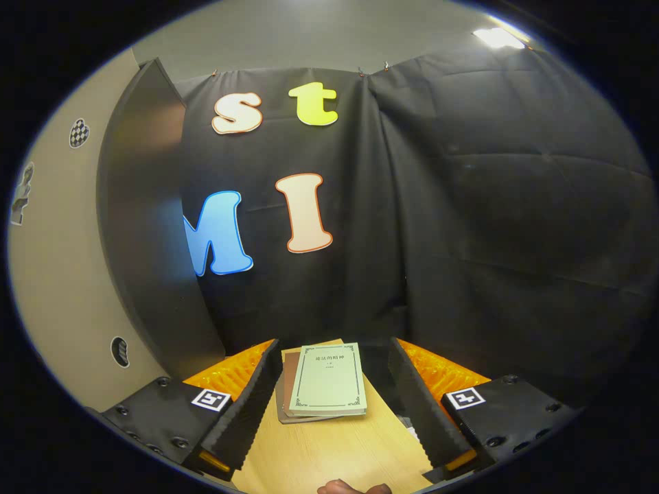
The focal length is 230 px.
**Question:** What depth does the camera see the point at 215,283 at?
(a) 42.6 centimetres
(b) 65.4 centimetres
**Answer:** b

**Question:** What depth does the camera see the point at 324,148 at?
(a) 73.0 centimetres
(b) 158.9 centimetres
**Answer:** a

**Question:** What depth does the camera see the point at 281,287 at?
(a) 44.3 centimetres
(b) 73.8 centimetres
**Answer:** b

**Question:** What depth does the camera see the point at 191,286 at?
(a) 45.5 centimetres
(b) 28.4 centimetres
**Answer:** a

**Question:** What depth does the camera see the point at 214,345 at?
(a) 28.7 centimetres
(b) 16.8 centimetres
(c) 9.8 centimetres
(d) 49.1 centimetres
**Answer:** d

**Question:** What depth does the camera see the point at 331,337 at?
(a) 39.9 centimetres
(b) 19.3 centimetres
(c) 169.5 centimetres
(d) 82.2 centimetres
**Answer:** d

